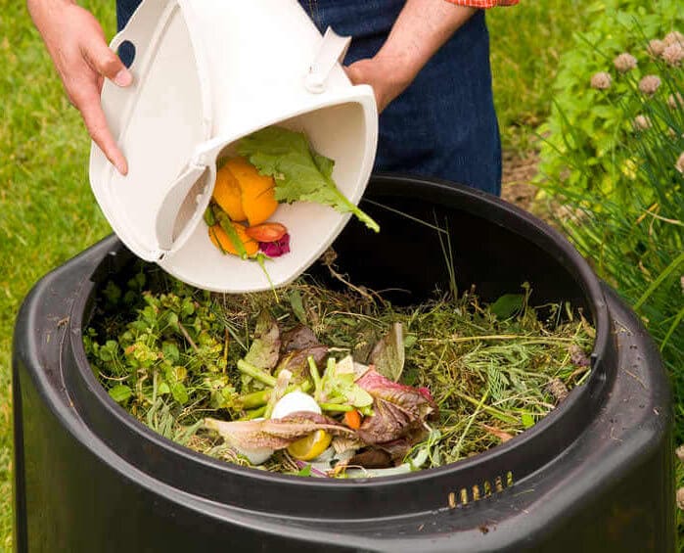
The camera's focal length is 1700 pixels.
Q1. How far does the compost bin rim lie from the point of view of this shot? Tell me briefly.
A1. Depth: 5.3 ft.

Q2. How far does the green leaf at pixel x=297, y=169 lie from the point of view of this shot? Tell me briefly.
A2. Depth: 6.0 ft.

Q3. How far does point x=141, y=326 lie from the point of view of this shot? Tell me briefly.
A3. Depth: 6.5 ft.

